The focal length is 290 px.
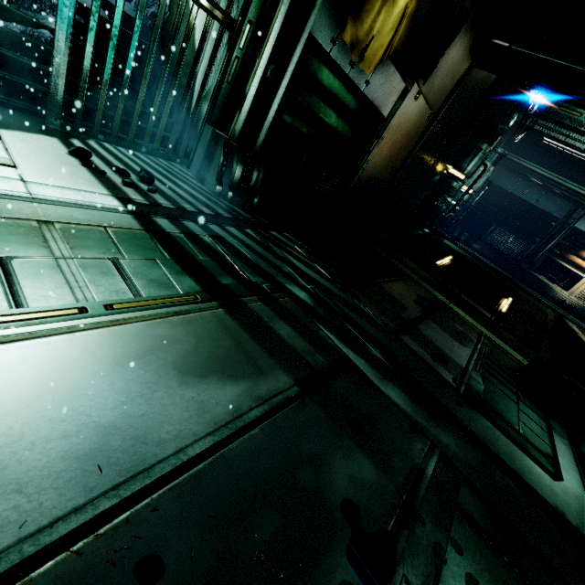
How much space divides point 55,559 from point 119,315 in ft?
2.84

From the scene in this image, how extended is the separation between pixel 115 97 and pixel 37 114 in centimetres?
84

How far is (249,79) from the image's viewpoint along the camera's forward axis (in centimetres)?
306

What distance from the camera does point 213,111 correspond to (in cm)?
329

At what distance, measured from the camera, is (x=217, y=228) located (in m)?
2.67

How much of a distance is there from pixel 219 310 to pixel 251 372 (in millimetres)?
457

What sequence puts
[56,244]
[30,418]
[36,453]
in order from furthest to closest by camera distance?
[56,244] → [30,418] → [36,453]

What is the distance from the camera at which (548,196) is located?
11016 millimetres

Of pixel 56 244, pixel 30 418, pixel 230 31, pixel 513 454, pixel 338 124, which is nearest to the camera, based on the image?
pixel 30 418

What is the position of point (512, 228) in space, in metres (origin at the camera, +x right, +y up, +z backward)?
(8.90, 2.57, -11.84)

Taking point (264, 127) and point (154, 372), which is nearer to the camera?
point (154, 372)

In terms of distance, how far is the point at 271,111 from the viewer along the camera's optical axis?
3.41 meters

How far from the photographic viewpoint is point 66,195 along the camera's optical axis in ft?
6.22

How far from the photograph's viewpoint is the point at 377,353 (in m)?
2.33

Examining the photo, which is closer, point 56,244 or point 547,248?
point 56,244

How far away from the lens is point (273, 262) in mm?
2695

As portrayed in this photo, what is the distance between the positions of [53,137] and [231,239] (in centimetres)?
169

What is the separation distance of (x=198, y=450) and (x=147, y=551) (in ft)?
0.99

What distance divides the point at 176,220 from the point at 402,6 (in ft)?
14.1

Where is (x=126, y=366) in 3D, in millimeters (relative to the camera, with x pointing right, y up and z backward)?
(-659, -296, -1161)

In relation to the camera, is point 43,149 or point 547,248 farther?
point 547,248

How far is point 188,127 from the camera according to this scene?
3.32m

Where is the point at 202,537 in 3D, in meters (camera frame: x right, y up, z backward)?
(-0.26, -0.72, -0.86)
